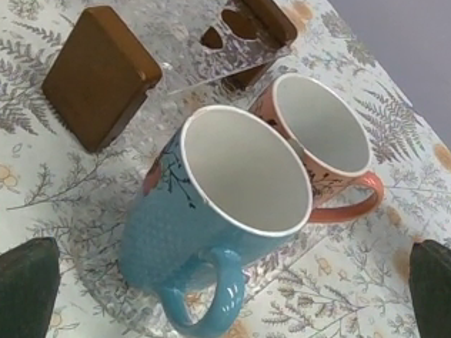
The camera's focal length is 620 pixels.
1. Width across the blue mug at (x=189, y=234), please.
approximately 2.8 inches
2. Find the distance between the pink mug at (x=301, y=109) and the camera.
approximately 16.1 inches
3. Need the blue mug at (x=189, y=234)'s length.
approximately 4.4 inches
